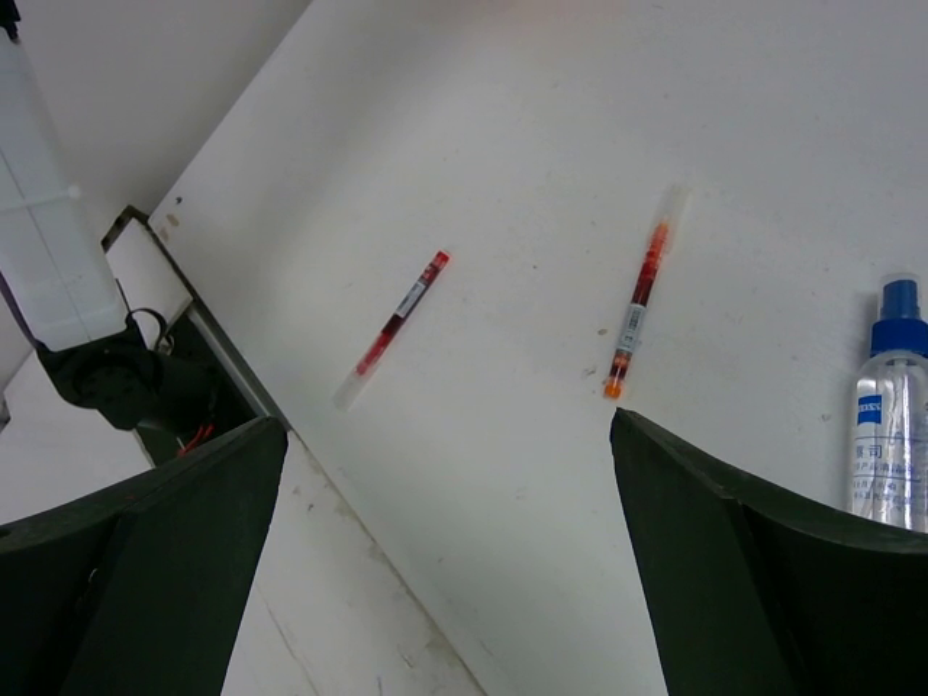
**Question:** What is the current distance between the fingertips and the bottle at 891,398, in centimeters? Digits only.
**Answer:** 22.4

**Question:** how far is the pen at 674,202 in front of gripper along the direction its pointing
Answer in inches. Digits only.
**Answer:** 8.8

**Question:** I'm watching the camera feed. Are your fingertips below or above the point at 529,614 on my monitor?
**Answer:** above

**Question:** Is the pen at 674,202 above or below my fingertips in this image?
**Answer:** above

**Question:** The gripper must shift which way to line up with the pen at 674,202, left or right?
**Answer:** right

